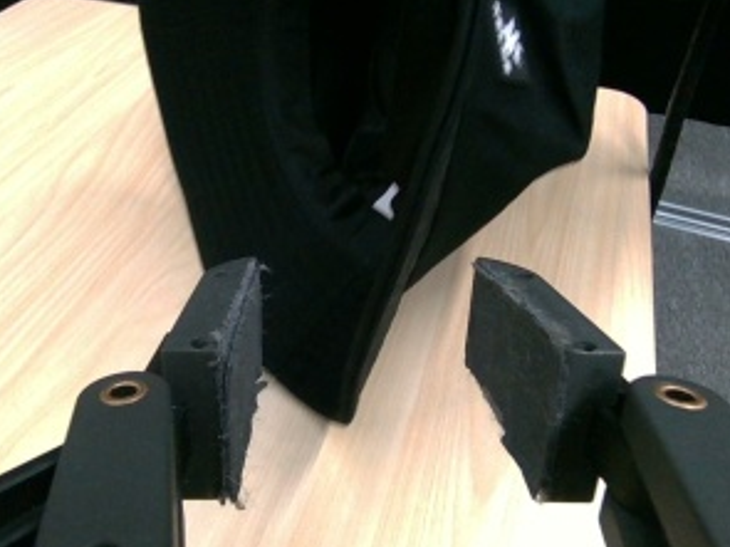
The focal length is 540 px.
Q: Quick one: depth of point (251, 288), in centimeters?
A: 9.4 centimeters
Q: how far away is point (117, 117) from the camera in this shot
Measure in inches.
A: 15.4 inches
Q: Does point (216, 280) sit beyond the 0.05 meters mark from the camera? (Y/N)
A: Y
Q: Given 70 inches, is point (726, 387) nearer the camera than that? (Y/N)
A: Y
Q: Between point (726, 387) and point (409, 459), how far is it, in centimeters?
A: 106.5 centimeters
